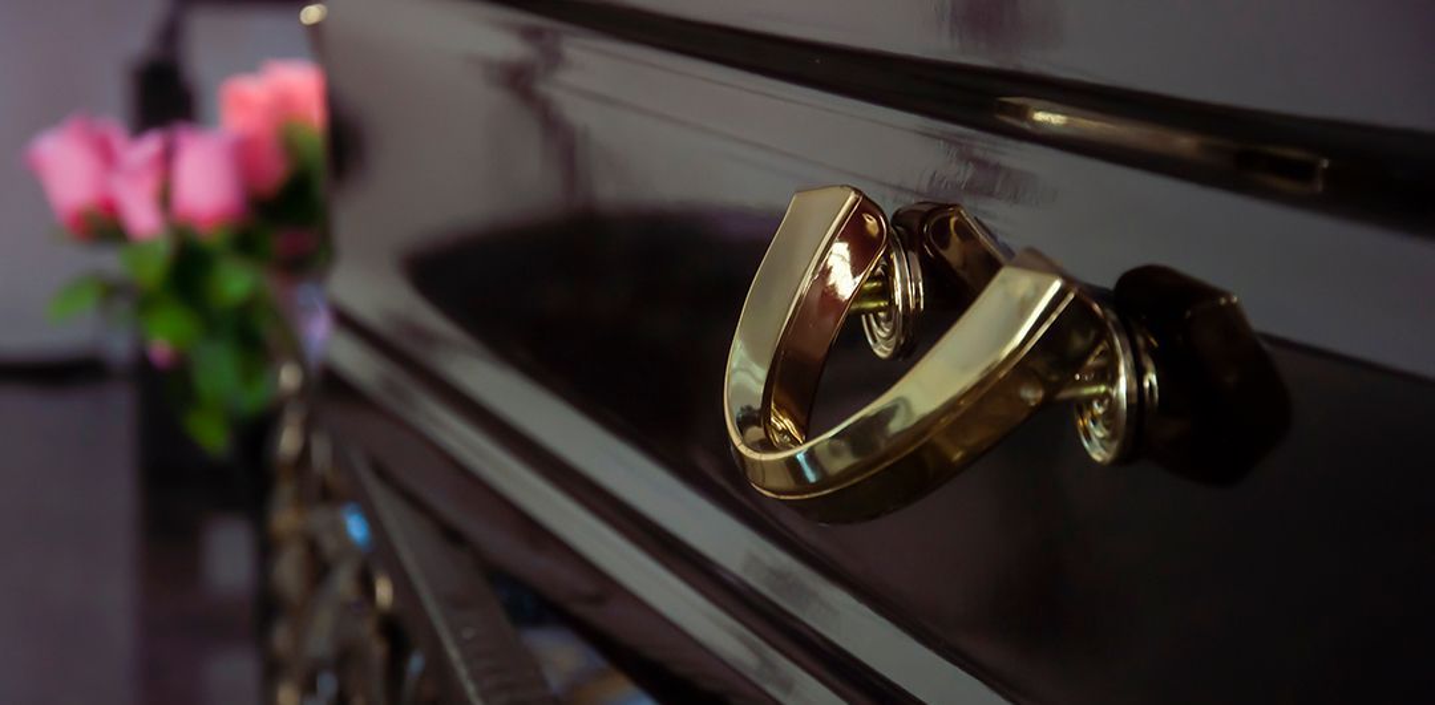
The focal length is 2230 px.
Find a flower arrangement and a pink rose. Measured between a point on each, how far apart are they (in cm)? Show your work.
Flower arrangement: pixel (199, 235), depth ≈ 192.7 cm
Pink rose: pixel (270, 116), depth ≈ 192.0 cm
Offset in the image plane ≈ 12.0 cm
Depth offset = 192.7 - 192.0 = 0.7 cm
Straight-line distance = √(offset in the image plane² + depth offset²) = √(12.0² + 0.7²) = 12.0 cm
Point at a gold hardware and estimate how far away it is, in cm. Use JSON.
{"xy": [942, 387], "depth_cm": 70.9}
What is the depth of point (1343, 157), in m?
0.690
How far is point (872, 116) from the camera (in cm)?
80.4
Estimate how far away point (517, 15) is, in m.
0.982
